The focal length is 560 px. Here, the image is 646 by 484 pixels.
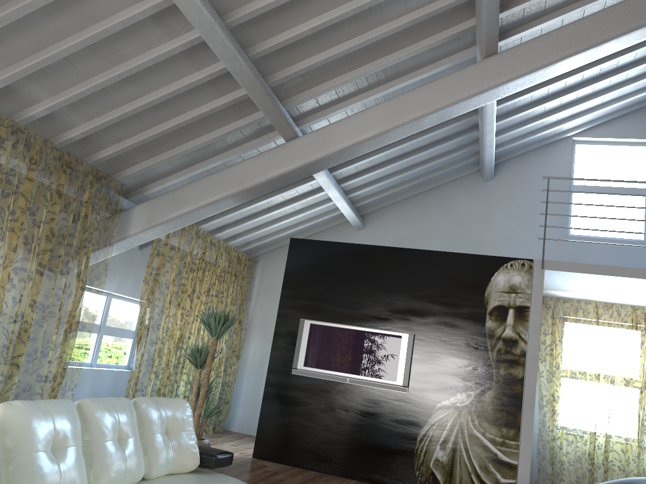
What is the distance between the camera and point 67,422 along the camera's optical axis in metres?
2.44

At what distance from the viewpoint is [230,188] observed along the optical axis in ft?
17.9

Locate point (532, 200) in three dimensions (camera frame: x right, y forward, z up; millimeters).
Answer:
(2950, 7891, 592)

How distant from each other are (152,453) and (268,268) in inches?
226

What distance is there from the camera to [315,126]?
587 centimetres

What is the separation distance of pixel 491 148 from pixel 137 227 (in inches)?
172

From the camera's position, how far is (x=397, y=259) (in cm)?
649

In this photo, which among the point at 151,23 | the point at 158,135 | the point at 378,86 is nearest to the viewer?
the point at 151,23

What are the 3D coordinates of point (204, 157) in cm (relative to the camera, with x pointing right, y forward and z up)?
(-123, 580, 87)

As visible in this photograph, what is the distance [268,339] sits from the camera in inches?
332

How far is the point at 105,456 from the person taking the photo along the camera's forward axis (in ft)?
8.58

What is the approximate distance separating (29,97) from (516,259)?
16.1 feet

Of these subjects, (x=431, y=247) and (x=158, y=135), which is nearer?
(x=158, y=135)

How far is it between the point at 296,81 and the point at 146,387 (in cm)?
865

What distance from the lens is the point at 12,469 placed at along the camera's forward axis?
2115 millimetres

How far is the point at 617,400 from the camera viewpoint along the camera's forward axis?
11.4 meters

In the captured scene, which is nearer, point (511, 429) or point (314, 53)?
point (314, 53)

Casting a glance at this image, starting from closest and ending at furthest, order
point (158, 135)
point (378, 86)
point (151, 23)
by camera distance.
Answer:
1. point (151, 23)
2. point (158, 135)
3. point (378, 86)

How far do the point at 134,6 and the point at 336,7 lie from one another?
1.51m

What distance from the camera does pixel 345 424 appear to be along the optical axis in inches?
243

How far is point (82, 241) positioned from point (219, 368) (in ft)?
20.9

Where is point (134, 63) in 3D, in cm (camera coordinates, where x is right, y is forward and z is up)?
(-141, 420, 134)

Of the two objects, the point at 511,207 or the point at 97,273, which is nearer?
the point at 511,207
